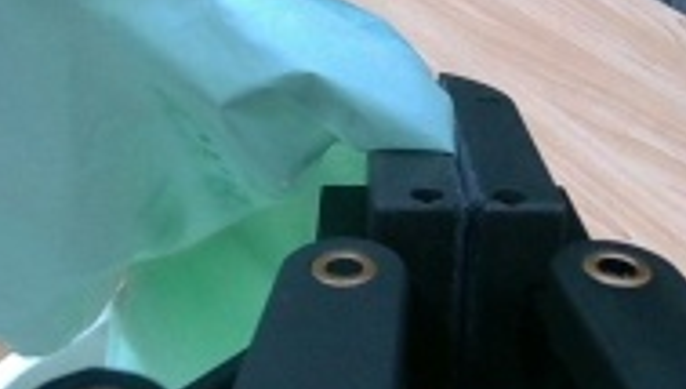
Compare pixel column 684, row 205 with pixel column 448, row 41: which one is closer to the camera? Pixel column 684, row 205.
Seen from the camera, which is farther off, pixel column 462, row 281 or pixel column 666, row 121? Pixel column 666, row 121.
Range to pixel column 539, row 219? Approximately 7.8 cm.
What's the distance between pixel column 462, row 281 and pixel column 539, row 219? Approximately 1.0 cm.
